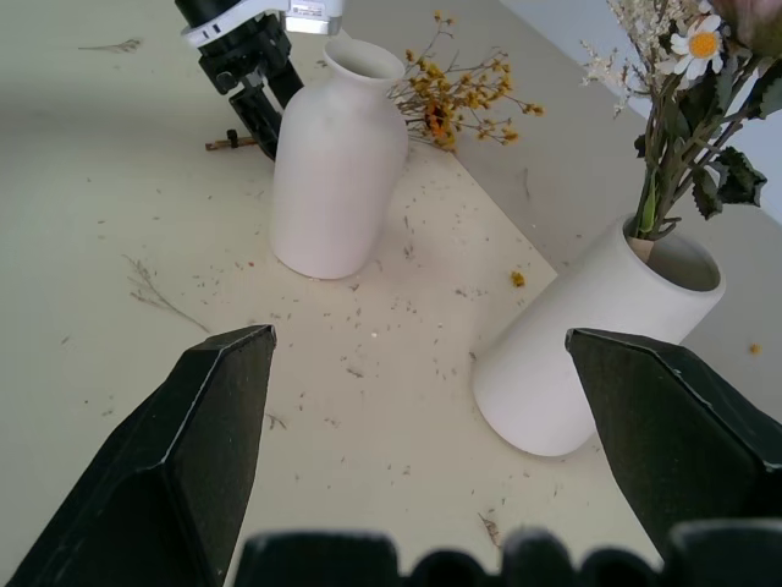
To grasp the tall vase at 343,133, the gripper must open about 8 centimeters.
The longest visible dimension of the tall vase at 343,133 is 15 centimeters.
